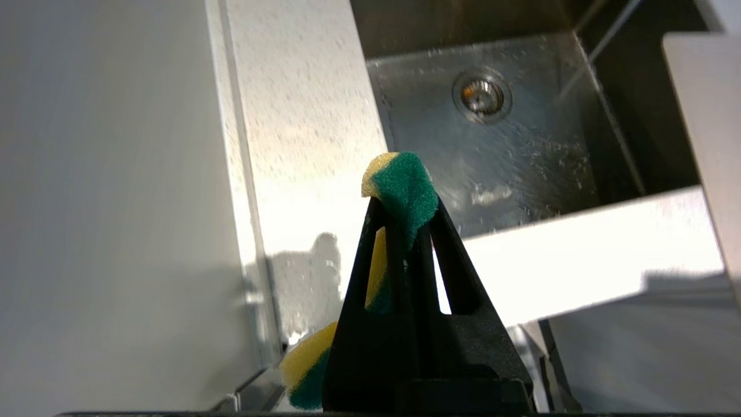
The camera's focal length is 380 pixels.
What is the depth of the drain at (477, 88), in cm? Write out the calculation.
Actual size ≈ 11.9 cm
Opposite edges: (468, 70), (494, 122)
Apparent size = √((494 − 468)² + (122 − 70)²) = 58 px
Distance = focal length × actual size / apparent size = 380 × 11.9 / 58 = 78.0 cm
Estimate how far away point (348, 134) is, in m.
0.446
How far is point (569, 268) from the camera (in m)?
0.425
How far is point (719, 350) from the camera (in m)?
0.661
